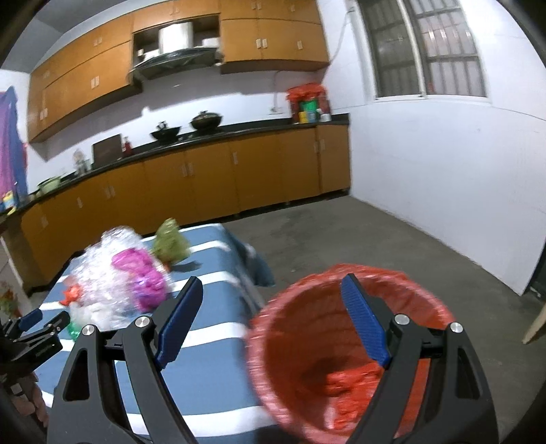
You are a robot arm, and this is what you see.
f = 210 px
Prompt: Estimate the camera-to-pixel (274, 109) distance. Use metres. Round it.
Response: 2.1 m

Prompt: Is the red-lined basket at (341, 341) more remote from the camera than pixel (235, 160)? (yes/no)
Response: No

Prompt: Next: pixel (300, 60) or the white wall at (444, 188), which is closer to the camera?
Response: The white wall at (444, 188)

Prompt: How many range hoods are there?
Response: One

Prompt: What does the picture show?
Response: A kitchen with wooden cabinets and a dark countertop, seen past black gripper fingers, with a striped table holding plastic bags and a large round tub in front.

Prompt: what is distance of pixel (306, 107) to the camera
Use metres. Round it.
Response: 2.0 m

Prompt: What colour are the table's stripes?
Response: Blue and white

